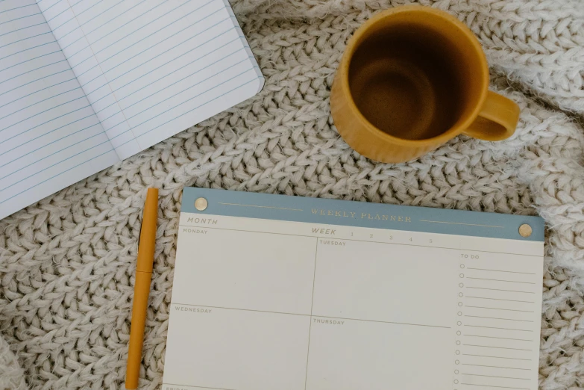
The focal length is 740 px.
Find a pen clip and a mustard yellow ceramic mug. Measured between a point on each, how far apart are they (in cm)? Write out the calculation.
Pen clip: at (139, 231), depth ≈ 46.7 cm
Mustard yellow ceramic mug: at (415, 87), depth ≈ 45.3 cm
Gap in the image plane ≈ 19.3 cm
Depth gap = 46.7 - 45.3 = 1.4 cm
Straight-line distance = √(gap in the image plane² + depth gap²) = √(19.3² + 1.4²) = 19.4 cm
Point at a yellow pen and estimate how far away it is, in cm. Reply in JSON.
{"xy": [142, 287], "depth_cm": 45.5}
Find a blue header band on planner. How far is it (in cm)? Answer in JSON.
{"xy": [359, 214], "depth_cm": 45.7}
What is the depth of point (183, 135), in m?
0.472
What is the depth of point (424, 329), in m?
0.450
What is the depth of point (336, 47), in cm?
47.3
